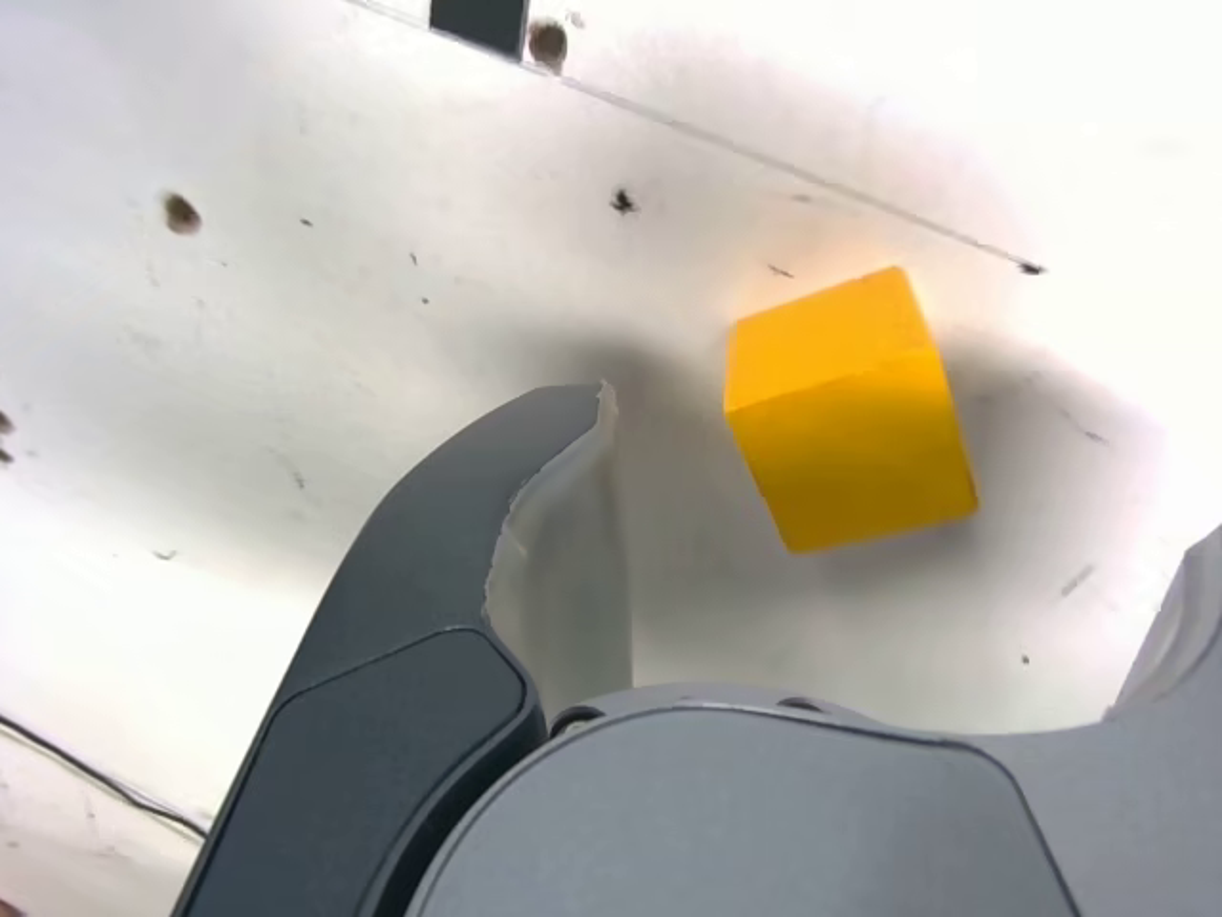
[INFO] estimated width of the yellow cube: 1.5 inches.
